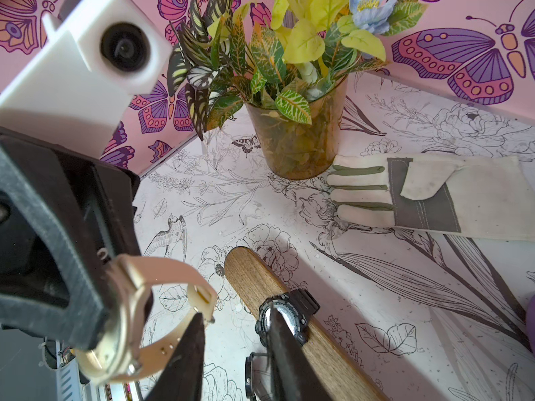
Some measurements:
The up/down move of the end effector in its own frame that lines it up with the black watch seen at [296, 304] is 4.4 in down.
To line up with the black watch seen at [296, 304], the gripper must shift right.
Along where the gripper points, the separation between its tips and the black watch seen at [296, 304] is 4.0 in.
